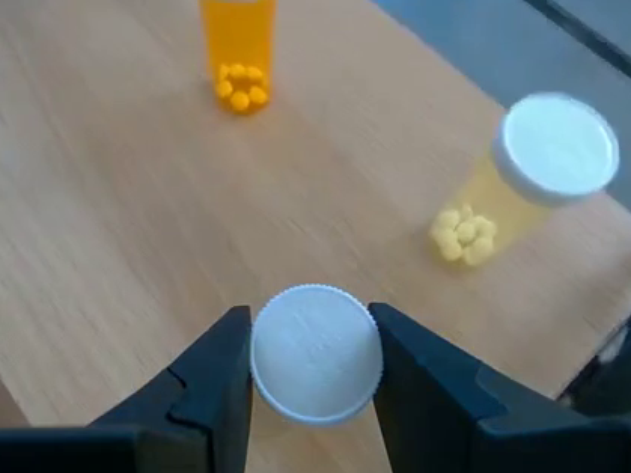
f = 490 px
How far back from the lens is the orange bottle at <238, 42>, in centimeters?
approx. 15.1 cm
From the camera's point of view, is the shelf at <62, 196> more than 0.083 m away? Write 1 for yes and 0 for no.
1
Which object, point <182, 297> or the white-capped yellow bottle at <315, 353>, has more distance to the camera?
point <182, 297>
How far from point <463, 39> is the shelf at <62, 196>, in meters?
approx. 1.570 m
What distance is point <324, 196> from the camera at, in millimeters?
approx. 173 mm
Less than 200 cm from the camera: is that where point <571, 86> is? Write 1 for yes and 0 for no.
1
